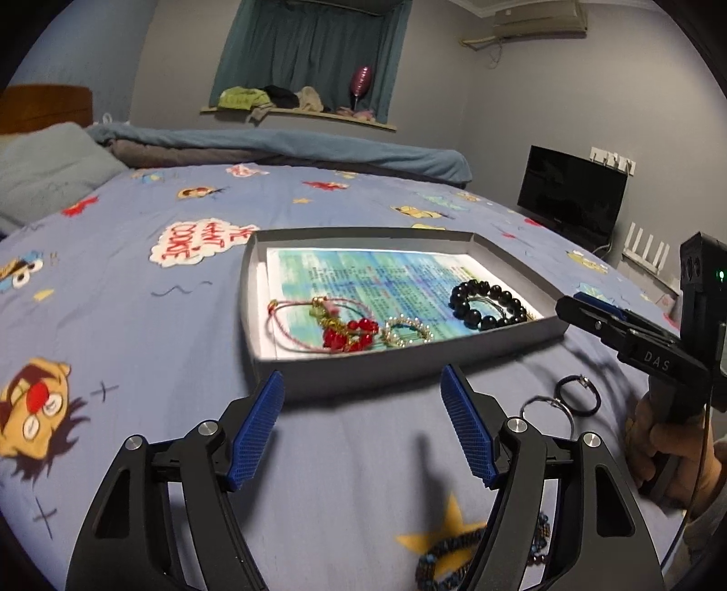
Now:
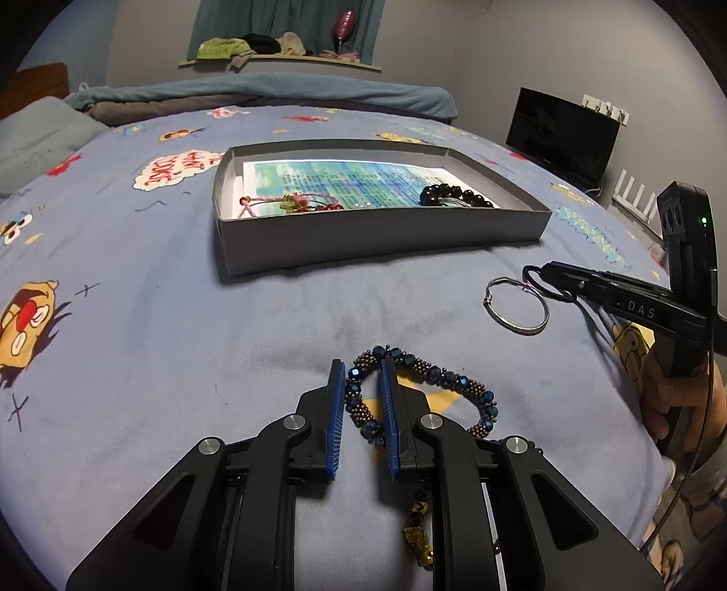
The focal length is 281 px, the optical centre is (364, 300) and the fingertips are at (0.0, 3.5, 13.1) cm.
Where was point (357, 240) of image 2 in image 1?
[396, 373]
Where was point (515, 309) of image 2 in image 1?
[548, 422]
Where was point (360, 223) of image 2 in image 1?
[398, 358]
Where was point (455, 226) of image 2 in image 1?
[488, 344]
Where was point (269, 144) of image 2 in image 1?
[294, 230]
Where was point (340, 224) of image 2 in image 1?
[379, 361]
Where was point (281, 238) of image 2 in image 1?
[320, 377]
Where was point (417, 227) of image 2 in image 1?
[453, 352]
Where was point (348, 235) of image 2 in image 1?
[388, 370]
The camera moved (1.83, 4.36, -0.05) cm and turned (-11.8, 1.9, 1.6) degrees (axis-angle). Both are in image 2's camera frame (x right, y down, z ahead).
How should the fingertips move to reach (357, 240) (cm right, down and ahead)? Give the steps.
Match in image 1: (396, 373)
Lens distortion: small
With the camera's turn undone = (396, 373) rotated by (11.8, -1.9, -1.6) degrees = (387, 313)
Parallax in y = 313 - 240 = 73 px
Pixels from centre = 313 - 300 = 13 px
Depth = (focal length * move down - pixels from centre * move ahead) / parallax = (281 * 4.36 - 13 * (-0.05)) / 73 = (1225.16 - (-0.65)) / 73 = 1225.81 / 73 = 16.8 cm
Right of the camera = (x - centre x) * depth / focal length = (357 - 364) * 16.8 / 281 = -0.4 cm
Down from the camera = (y - centre y) * depth / focal length = (240 - 300) * 16.8 / 281 = -3.6 cm
From the fingertips = (right, down, depth) - fingertips = (-0.4, -3.6, 16.8) - (0.0, 3.5, 13.1) = (-0.4, -7.1, 3.7) cm
Between the fingers? no
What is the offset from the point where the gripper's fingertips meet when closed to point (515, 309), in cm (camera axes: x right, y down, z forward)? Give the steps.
Match in image 1: (548, 422)
Lens distortion: too large to triangulate
Estimated depth ~ 15.4 cm
Right of the camera ~ 9.3 cm
Down from the camera ~ 0.6 cm
From the fingertips = (right, down, depth) - fingertips = (9.3, 0.6, 15.4) - (0.0, 3.5, 13.1) = (9.3, -2.9, 2.3) cm
Between the fingers? no
